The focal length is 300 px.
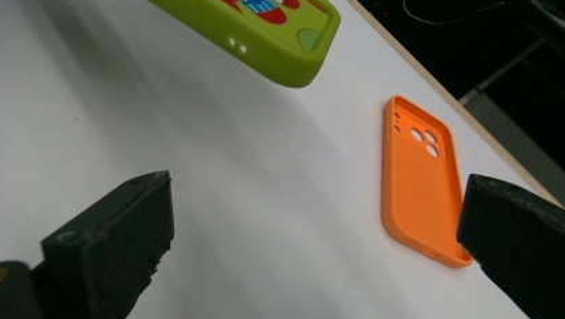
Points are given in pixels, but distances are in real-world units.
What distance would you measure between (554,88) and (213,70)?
1497 mm

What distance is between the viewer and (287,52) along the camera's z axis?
103mm

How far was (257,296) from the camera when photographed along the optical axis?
0.455ft

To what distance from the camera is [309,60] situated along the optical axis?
4.20 inches

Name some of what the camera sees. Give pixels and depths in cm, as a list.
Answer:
- orange phone case (420,185): 24.0 cm

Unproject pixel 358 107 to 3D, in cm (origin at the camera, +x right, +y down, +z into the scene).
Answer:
(6.9, -4.7, 26.8)

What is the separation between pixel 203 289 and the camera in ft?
0.428

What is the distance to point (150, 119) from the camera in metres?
0.166

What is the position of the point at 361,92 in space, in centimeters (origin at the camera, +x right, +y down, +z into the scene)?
(7.5, -6.4, 28.4)

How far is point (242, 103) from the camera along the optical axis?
0.205 m

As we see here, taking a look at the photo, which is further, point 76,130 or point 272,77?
point 76,130

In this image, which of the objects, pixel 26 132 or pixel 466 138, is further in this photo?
pixel 466 138

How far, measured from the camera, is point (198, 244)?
140 mm

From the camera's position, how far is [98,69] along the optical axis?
169 millimetres

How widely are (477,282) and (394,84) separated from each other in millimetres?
208

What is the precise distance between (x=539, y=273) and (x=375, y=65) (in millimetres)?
302

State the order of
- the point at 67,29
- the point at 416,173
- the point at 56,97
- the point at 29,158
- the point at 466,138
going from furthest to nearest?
1. the point at 466,138
2. the point at 416,173
3. the point at 67,29
4. the point at 56,97
5. the point at 29,158

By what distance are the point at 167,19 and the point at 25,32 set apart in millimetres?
86
